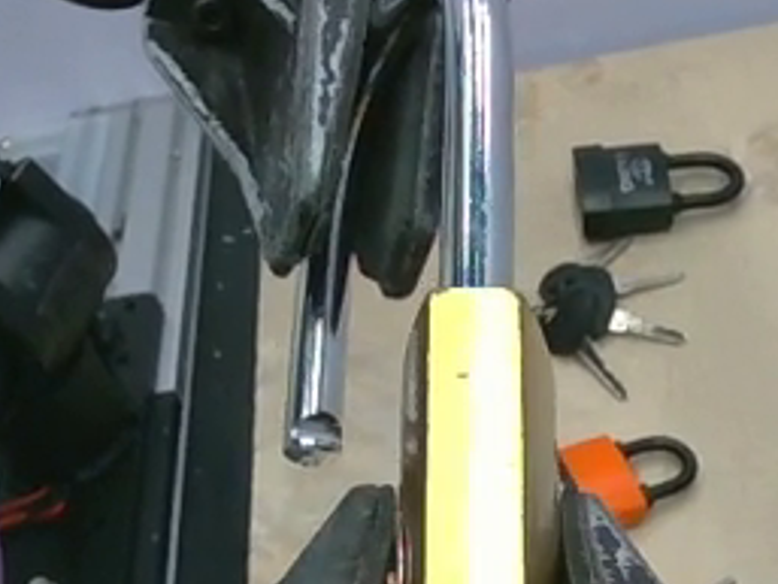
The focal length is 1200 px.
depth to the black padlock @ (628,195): 23.9 inches
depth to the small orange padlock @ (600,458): 19.7 inches
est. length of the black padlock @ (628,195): 3.5 inches
